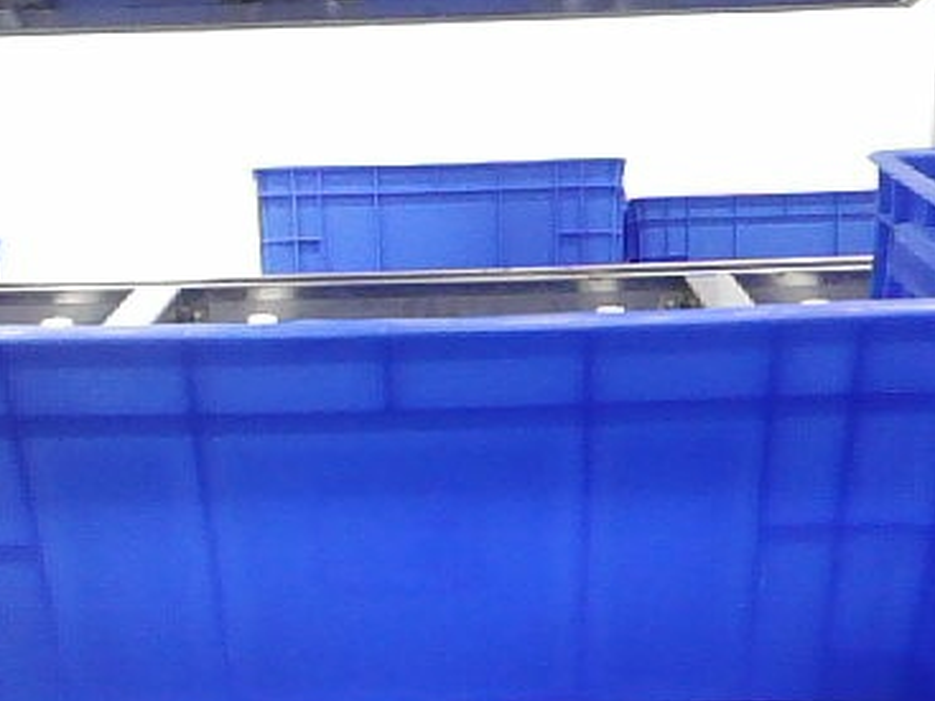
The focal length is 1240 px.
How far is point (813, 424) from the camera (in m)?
0.430
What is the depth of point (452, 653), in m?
0.469
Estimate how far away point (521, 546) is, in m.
0.450
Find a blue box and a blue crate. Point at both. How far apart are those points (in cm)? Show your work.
Blue box: pixel (52, 646), depth ≈ 46.9 cm
Blue crate: pixel (543, 212), depth ≈ 130.6 cm
Offset across the image ≈ 45.1 cm
Depth offset = 130.6 − 46.9 = 83.7 cm
Distance = √(offset across the image² + depth offset²) = √(45.1² + 83.7²) = 95.1 cm
